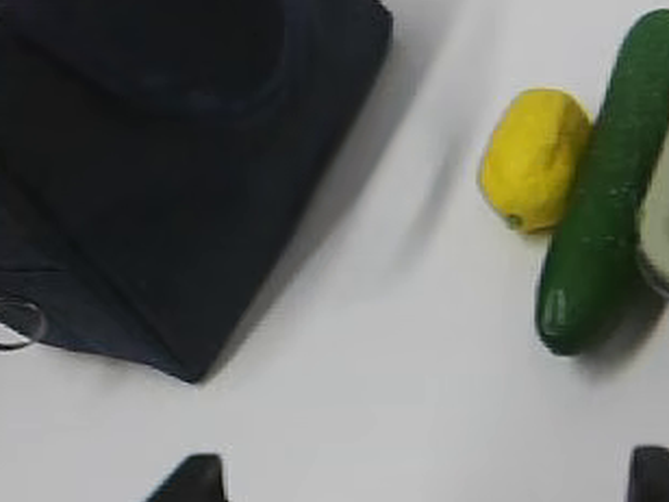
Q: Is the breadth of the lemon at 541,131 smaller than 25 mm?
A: No
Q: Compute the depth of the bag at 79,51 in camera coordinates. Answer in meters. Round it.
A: Roughly 0.39 m
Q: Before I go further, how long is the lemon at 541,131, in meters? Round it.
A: Roughly 0.06 m
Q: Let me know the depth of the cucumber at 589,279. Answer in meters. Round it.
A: Roughly 0.39 m
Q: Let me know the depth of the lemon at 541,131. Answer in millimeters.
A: Roughly 439 mm
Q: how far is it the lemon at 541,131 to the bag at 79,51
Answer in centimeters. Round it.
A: Roughly 18 cm
